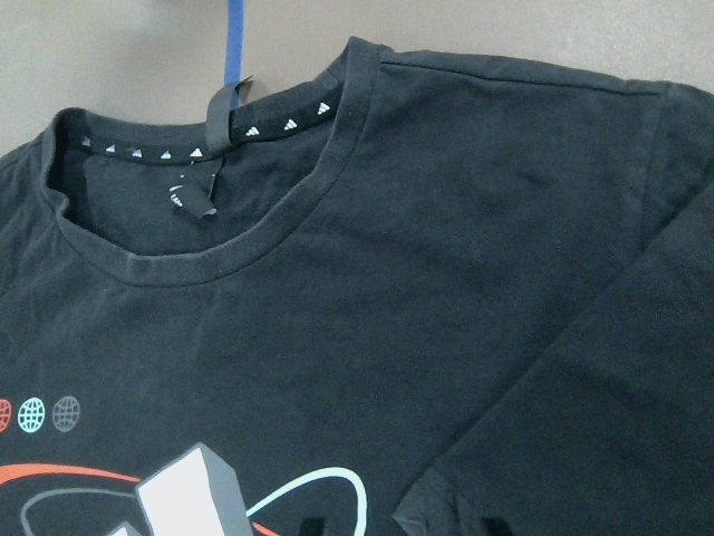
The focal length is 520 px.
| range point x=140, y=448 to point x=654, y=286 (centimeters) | 23.4 |
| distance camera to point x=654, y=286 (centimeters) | 19.2 |
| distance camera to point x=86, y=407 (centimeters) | 26.0 |
